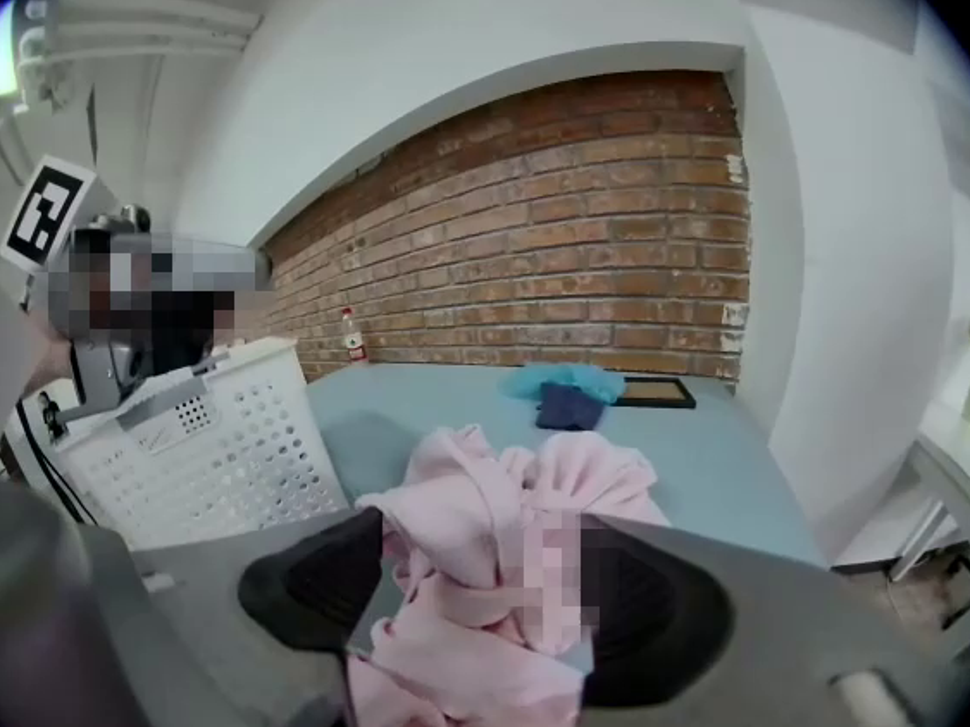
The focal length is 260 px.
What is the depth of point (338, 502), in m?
0.26
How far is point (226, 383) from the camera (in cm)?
16.8
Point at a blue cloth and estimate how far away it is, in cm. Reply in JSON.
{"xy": [571, 409], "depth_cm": 41.1}
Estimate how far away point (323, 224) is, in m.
0.86
